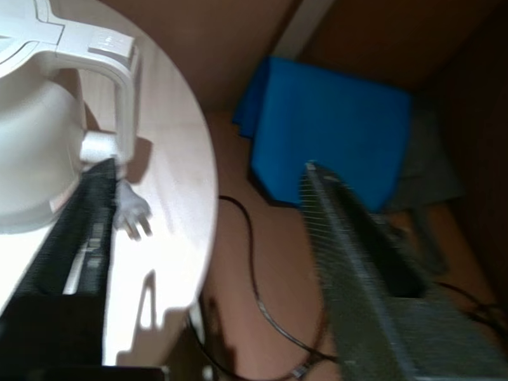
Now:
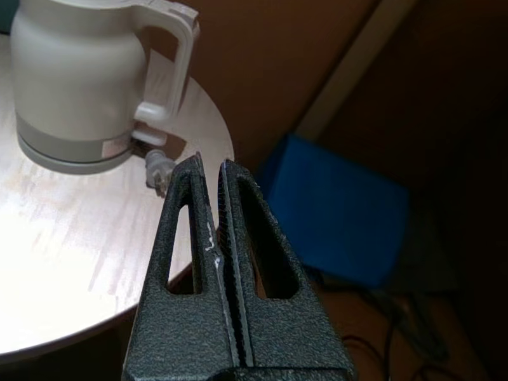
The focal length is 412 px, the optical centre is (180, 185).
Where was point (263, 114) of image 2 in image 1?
[238, 26]
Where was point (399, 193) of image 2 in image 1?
[400, 103]
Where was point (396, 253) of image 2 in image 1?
[397, 170]
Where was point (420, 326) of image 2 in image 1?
[422, 242]
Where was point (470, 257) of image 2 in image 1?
[475, 163]
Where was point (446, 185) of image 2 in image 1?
[452, 80]
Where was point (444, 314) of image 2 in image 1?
[445, 223]
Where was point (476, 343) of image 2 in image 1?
[476, 248]
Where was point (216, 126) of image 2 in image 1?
[186, 107]
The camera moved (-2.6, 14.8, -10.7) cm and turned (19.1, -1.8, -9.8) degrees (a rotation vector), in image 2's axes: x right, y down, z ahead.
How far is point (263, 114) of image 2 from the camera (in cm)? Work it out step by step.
Match in image 1: (238, 26)
Lens distortion: small
Without the rotation = (238, 26) rotated by (-19.1, 1.8, 9.8) degrees = (261, 182)
Shift in y = 182 - 114 = 68 px
Pixels from centre = 182 - 185 = -3 px
Depth = (focal length * move down - pixels from centre * move ahead) / shift = (412 * 14.8 - (-3) * (-10.7)) / 68 = (6097.6 - 32.1) / 68 = 6065.5 / 68 = 89.2 cm
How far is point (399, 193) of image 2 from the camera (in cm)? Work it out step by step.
Match in image 1: (400, 103)
Lens distortion: small
Without the rotation = (400, 103) rotated by (-19.1, 1.8, 9.8) degrees = (417, 282)
Shift in y = 282 - 193 = 89 px
Pixels from centre = 282 - 185 = 97 px
Depth = (focal length * move down - pixels from centre * move ahead) / shift = (412 * 14.8 - 97 * (-10.7)) / 89 = (6097.6 - (-1037.9)) / 89 = 7135.5 / 89 = 80.2 cm
